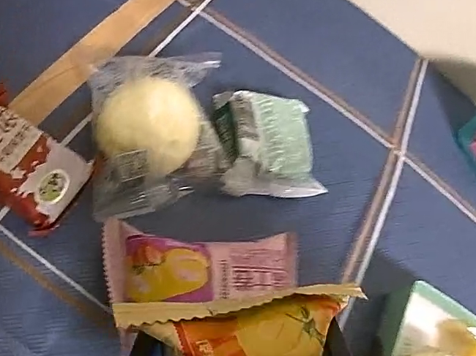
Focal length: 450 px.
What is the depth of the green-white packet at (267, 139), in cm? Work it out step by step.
True size ≈ 6.6 cm
Edge pixels: (261, 94), (275, 196)
Size in pixels = √((275 − 261)² + (196 − 94)²) = 103 px
Distance = focal length × true size / size in pixels = 450 × 6.6 / 103 = 28.8 cm
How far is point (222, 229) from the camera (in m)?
0.26
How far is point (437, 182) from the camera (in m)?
0.36
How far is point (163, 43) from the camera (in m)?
0.30
